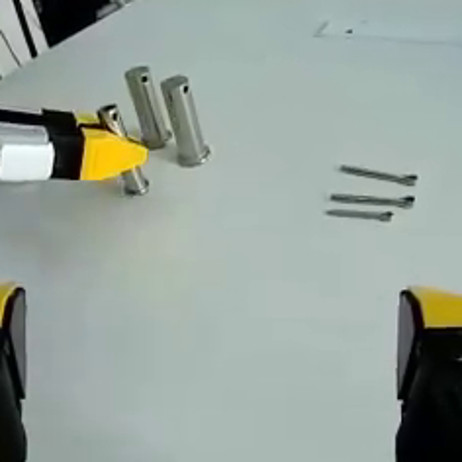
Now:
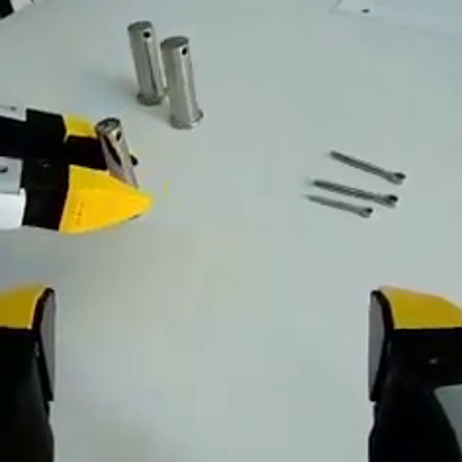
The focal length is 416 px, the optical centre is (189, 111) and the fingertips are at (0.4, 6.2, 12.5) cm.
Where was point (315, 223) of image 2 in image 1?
[334, 234]
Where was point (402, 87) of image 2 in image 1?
[396, 96]
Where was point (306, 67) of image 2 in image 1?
[301, 92]
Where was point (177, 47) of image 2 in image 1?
[178, 86]
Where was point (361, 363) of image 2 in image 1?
[390, 364]
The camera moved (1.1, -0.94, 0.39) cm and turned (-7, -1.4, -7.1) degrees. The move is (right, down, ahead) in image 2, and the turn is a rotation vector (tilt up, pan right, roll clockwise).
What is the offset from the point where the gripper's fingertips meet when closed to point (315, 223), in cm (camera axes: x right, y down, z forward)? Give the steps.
In image 1: (334, 234)
Lens distortion: too large to triangulate
Depth ≈ 21.5 cm
Right of the camera ≈ 6.9 cm
Down from the camera ≈ 6.1 cm
From the fingertips = (right, down, depth) − fingertips = (6.9, 6.1, 21.5) − (0.4, 6.2, 12.5) = (6.5, -0.1, 9.0) cm
If I closed now, would that point be between the fingertips? no
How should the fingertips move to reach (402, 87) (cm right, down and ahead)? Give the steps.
In image 1: (396, 96)
Lens distortion: too large to triangulate
Depth ≈ 31.0 cm
Right of the camera ≈ 17.4 cm
Down from the camera ≈ -2.0 cm
From the fingertips = (right, down, depth) − fingertips = (17.4, -2.0, 31.0) − (0.4, 6.2, 12.5) = (17.0, -8.2, 18.5) cm
If I closed now, would that point be between the fingertips? no
